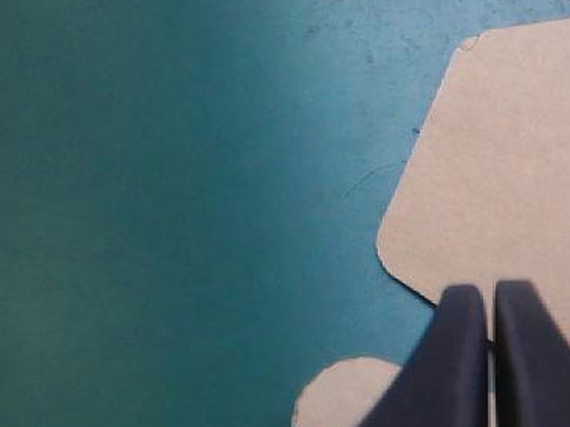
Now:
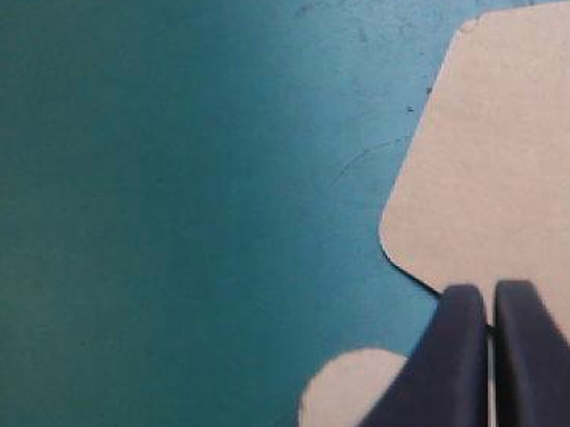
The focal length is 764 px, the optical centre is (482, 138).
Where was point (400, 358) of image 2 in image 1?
[395, 366]
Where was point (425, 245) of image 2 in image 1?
[422, 256]
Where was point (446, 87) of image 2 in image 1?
[447, 104]
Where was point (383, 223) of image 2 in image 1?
[381, 234]
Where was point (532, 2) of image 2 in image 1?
[532, 22]
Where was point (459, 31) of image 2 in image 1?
[459, 49]
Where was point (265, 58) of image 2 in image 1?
[273, 75]
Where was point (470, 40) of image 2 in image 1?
[470, 58]
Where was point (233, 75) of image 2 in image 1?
[242, 91]
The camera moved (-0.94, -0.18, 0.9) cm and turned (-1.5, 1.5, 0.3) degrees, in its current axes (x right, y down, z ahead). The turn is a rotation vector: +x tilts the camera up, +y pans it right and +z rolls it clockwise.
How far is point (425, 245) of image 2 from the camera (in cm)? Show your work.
In image 1: (422, 256)
Lens distortion: small
With the camera's turn undone = (422, 256) rotated by (1.5, -1.5, -0.3) degrees = (403, 236)
Disparity in x = 403 - 425 = -22 px
Pixels from centre = 403 - 482 = -79 px
Depth = (focal length · move right - pixels from centre · move ahead) / disparity = (764 · (-0.94) - (-79) · 0.9) / (-22) = (-718.16 - (-71.1)) / (-22) = -647.06 / (-22) = 29.4 cm
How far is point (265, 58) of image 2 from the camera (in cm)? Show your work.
In image 1: (273, 75)
Lens distortion: small
With the camera's turn undone = (273, 75) rotated by (1.5, -1.5, -0.3) degrees = (250, 55)
Disparity in x = 250 - 265 = -15 px
Pixels from centre = 250 - 482 = -232 px
Depth = (focal length · move right - pixels from centre · move ahead) / disparity = (764 · (-0.94) - (-232) · 0.9) / (-15) = (-718.16 - (-208.8)) / (-15) = -509.36 / (-15) = 34.0 cm
